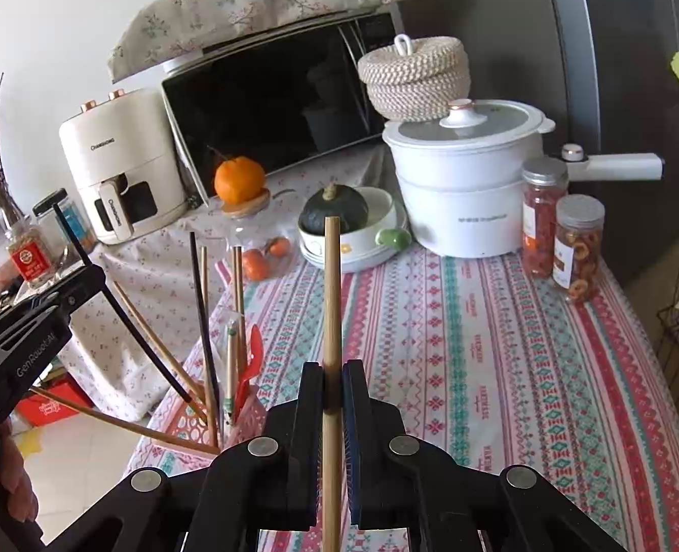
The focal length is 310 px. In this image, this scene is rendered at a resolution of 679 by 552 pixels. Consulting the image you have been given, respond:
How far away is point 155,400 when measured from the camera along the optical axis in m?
0.746

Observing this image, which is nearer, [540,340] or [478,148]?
[540,340]

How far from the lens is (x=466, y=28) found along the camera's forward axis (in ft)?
2.150

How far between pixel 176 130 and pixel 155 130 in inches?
4.65

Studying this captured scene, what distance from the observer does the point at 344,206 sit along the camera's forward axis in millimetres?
545

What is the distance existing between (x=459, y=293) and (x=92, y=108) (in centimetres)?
73.9

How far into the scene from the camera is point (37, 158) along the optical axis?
737mm

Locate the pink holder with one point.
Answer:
(189, 428)

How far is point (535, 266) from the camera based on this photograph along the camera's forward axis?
1.457 ft

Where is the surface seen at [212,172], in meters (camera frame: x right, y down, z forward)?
(-0.233, -0.191, 0.644)

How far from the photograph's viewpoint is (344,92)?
2.173 feet

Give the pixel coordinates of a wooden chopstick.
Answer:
(331, 294)

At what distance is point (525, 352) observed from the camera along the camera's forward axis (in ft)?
1.209

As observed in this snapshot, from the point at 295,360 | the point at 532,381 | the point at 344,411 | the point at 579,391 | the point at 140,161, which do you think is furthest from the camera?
the point at 140,161

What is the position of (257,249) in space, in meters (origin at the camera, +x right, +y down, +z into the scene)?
(-0.140, -0.046, 0.630)

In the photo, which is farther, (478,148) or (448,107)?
(448,107)

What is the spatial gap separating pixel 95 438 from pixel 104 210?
0.623 meters

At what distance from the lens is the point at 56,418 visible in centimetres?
85.3

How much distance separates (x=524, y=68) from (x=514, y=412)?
61.4 cm
